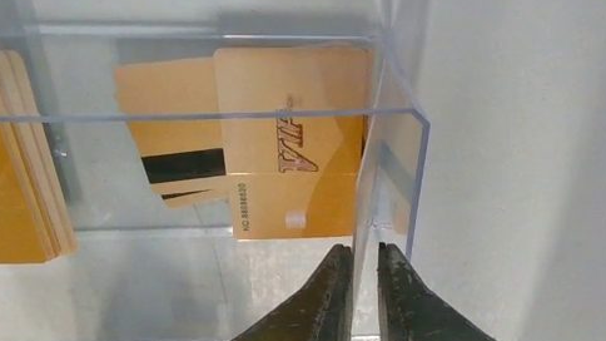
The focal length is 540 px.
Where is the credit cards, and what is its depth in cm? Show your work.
Position in the image: (287, 157)
Endpoints: (137, 145), (364, 140)
Apparent size = sqrt((364 - 137)**2 + (145 - 140)**2) = 227 px
True size ~ 8.7 cm
Depth = focal length * true size / apparent size = 540 * 8.7 / 227 = 20.7 cm
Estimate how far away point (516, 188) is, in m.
0.250
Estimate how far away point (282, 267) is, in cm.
26.1
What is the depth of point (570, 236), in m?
0.272
